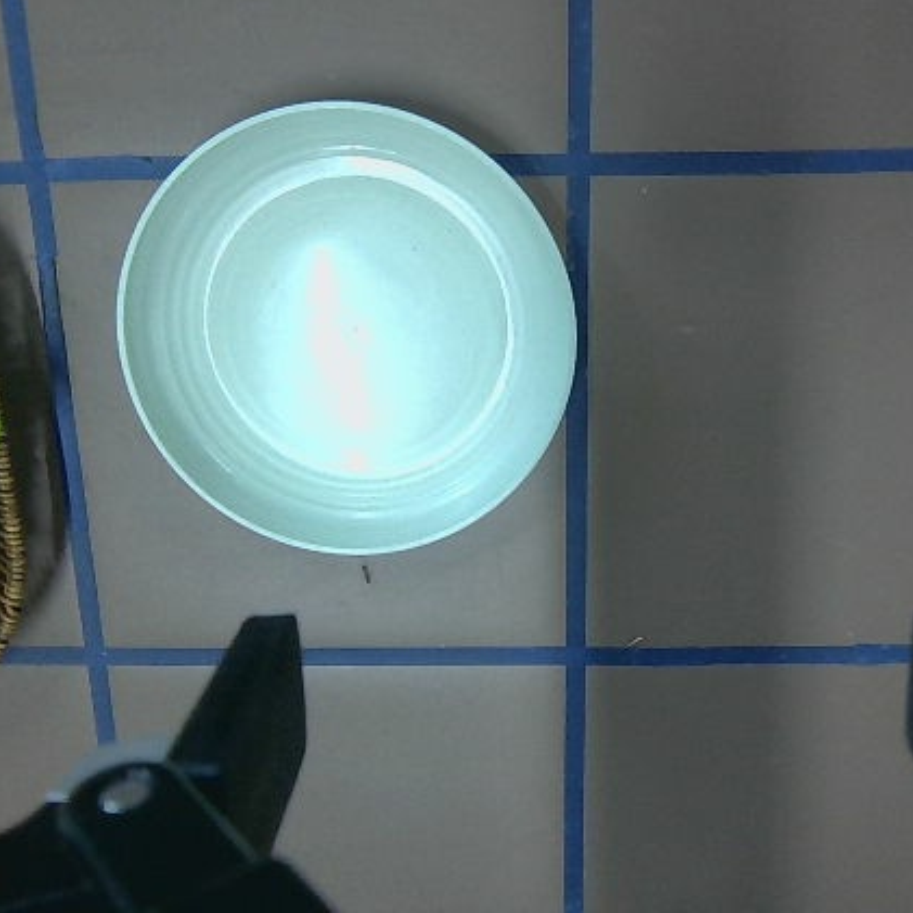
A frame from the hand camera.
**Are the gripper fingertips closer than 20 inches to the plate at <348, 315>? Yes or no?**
Yes

